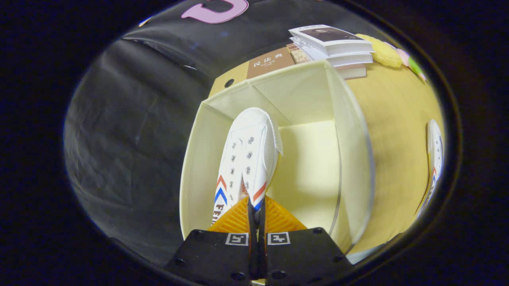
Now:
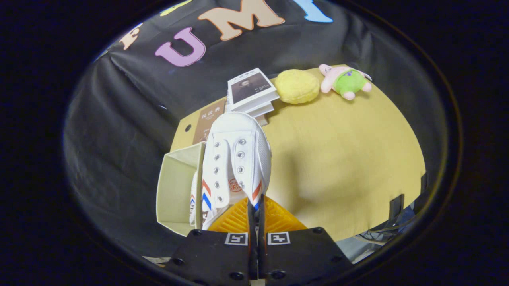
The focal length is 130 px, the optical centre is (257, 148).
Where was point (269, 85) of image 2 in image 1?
[359, 38]
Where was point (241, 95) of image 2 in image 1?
[325, 38]
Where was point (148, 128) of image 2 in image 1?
[172, 90]
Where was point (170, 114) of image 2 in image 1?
[201, 74]
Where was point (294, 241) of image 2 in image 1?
on the gripper
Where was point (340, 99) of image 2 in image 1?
out of view
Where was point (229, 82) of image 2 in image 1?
[292, 30]
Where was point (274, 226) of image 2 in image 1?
on the gripper
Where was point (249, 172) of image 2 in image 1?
moved
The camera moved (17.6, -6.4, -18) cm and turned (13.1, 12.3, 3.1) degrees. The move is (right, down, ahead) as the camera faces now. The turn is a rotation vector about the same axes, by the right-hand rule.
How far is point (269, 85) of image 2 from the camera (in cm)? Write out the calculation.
Match in image 1: (359, 38)
Lens distortion: too large to triangulate
Depth ≈ 40.6 cm
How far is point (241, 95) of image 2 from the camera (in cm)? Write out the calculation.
Match in image 1: (325, 38)
Lens distortion: too large to triangulate
Depth ≈ 44.1 cm
